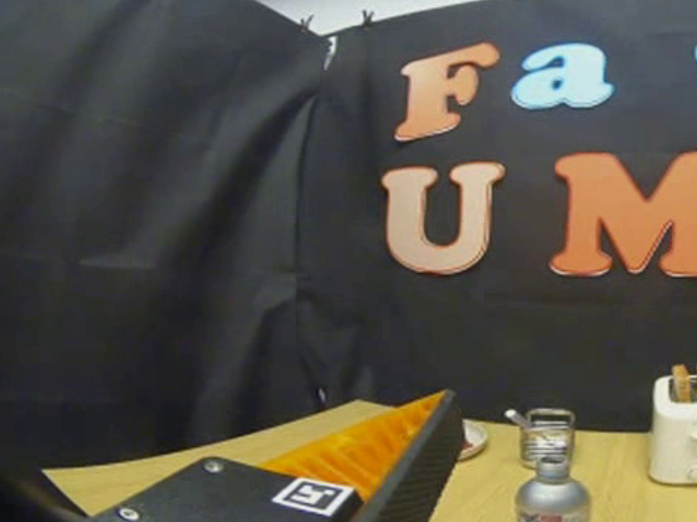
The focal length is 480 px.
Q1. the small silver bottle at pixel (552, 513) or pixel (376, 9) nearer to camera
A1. small silver bottle at pixel (552, 513)

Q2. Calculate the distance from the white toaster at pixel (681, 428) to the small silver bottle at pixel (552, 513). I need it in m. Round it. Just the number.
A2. 0.3

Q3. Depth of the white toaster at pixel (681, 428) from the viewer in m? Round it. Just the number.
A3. 0.5

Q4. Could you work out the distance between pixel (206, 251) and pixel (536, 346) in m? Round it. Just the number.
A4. 1.0

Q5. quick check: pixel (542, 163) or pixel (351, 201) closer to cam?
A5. pixel (542, 163)

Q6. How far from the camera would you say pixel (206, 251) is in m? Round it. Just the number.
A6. 1.4

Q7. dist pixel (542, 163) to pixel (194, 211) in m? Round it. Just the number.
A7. 1.0

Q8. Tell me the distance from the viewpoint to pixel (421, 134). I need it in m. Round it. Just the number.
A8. 1.3

